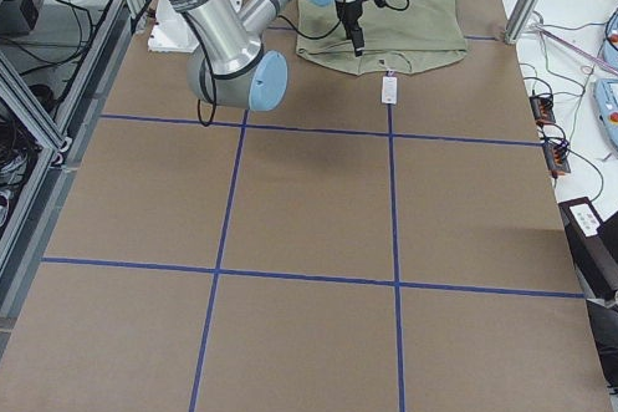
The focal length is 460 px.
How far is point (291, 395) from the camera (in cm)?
88.0
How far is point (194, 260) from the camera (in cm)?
103.2
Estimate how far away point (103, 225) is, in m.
1.083
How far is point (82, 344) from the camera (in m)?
0.936
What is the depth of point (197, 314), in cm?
97.0
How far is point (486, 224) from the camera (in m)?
1.086
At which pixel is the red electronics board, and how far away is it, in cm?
(541, 106), 137.5 cm
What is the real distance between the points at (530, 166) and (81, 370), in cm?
112.9
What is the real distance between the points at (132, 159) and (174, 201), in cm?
17.5
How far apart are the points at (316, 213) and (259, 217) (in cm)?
13.7
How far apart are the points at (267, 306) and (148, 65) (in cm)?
81.0
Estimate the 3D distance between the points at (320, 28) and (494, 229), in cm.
79.1
